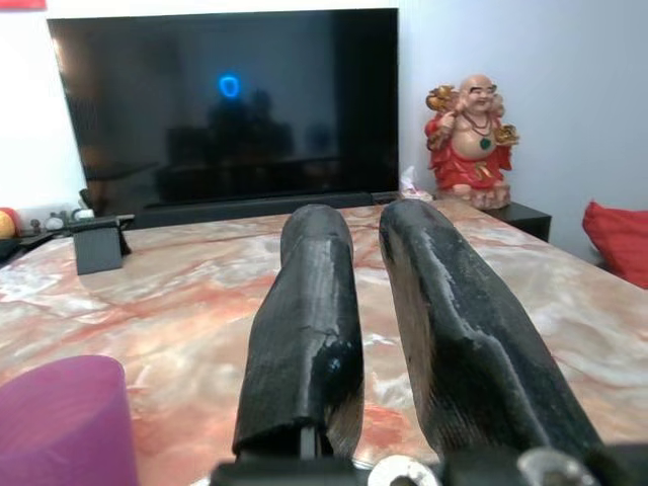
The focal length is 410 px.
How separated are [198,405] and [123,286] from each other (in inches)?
12.07

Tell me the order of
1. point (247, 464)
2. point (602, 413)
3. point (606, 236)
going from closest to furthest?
point (247, 464)
point (602, 413)
point (606, 236)

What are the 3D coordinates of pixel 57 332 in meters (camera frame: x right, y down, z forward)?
(-0.291, 0.107, 0.451)

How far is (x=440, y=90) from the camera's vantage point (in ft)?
4.403

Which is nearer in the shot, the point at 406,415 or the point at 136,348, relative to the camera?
the point at 406,415

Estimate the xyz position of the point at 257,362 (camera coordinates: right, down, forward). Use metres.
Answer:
(-0.011, 0.022, 0.070)

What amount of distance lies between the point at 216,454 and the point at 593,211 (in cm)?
98.9

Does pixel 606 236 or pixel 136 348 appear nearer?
pixel 136 348

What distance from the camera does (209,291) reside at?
52.7 centimetres

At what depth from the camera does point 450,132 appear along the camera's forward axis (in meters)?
1.354

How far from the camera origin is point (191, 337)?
0.422 m

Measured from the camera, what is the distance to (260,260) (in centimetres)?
61.7

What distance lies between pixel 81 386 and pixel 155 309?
0.850ft

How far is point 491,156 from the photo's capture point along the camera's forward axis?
55.56 inches

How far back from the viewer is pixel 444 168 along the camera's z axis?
4.637 ft

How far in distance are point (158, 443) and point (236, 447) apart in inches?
10.66

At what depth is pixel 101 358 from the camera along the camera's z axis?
0.803 ft

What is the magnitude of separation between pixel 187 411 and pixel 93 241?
41.8 centimetres

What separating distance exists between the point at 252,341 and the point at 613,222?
1.067 meters

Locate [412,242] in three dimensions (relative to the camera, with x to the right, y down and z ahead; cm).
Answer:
(1.8, 0.1, 7.8)

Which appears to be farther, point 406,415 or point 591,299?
point 591,299

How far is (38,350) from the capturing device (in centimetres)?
41.6

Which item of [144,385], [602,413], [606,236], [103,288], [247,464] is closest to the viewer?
[247,464]
